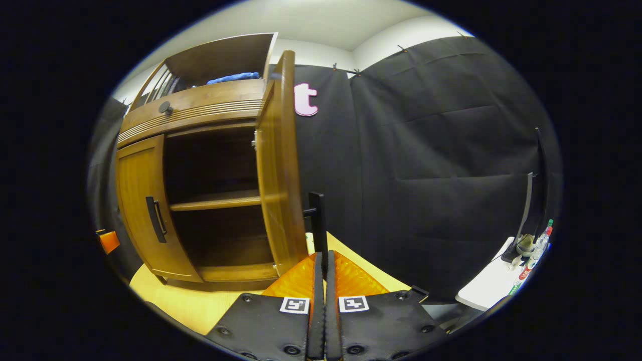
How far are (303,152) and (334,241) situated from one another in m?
0.67

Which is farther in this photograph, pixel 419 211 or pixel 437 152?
pixel 419 211

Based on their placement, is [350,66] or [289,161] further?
[350,66]

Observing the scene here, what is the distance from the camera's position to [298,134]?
100.8cm

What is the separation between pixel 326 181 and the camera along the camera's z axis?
109.6 centimetres

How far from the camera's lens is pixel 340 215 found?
44.92 inches

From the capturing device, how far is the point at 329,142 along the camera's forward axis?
42.47 inches

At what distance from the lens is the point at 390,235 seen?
943mm

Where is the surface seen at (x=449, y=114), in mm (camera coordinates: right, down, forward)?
(627, -395, 535)

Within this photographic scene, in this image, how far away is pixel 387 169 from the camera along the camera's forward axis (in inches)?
37.84

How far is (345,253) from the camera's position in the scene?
740 millimetres

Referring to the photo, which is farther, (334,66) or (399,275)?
(334,66)

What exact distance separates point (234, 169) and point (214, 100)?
16.73 inches

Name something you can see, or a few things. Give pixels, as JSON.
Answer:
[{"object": "white side table", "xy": [493, 288]}]

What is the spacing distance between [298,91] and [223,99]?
80.3cm

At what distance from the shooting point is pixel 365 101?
105.3cm

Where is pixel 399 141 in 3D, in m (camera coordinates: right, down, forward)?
(0.466, -0.292, 0.857)

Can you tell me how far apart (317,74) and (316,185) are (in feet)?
3.32
